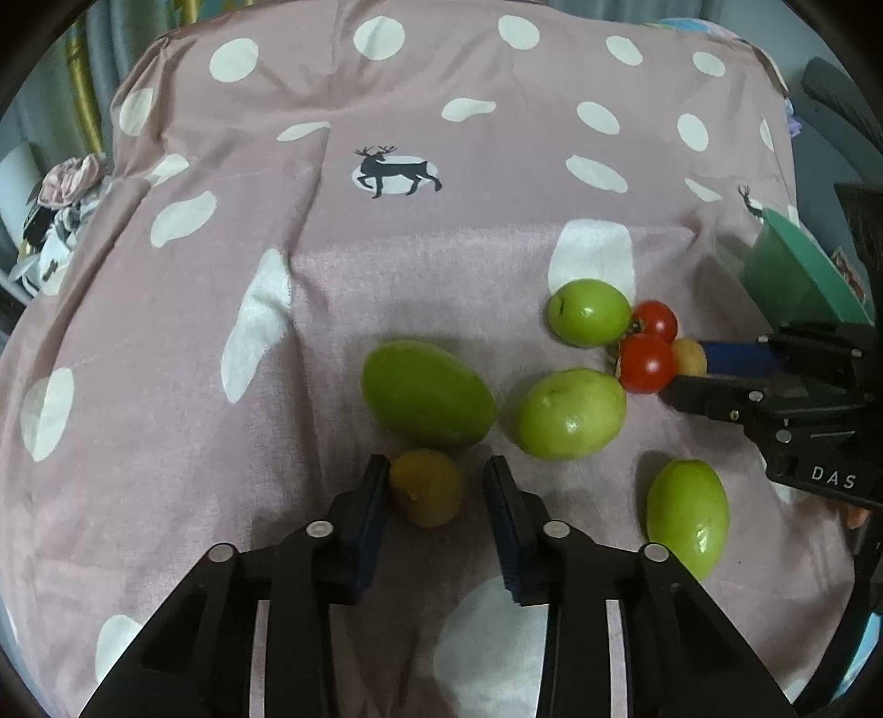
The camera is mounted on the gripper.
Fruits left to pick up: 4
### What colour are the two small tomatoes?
Bright red

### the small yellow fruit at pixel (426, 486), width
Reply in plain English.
That'd be about 2.4 centimeters.

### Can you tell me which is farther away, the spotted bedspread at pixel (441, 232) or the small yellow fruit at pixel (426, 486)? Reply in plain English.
The spotted bedspread is the more distant one.

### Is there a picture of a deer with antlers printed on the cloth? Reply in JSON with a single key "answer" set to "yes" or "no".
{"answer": "yes"}

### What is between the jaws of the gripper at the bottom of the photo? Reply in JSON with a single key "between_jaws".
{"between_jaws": "a small round yellowish-brown fruit"}

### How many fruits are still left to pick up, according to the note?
4 fruits

